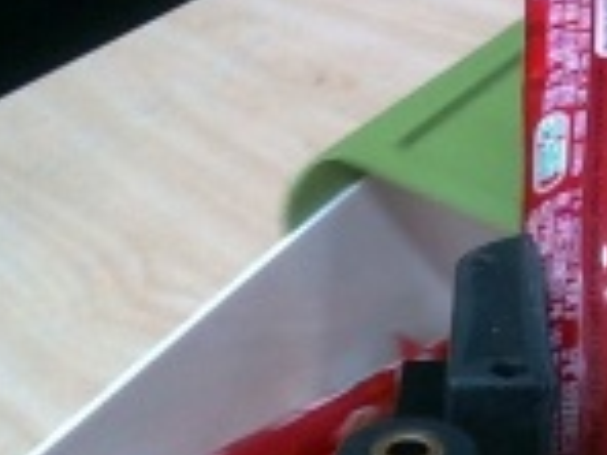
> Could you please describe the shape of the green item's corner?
Smoothly rounded
> Between point (432,284) and the red sachet at (596,129), what's the distance, in cm? Just the number.
16.3
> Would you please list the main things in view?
Red printed packaging, a green-and-white item, a light wood-grain surface, and dark gripper parts
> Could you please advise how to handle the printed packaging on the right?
Grip it gently to avoid crushing or tearing it
> Find which of the red sachet at (596,129) and point (358,264) lies farther from the camera.
point (358,264)
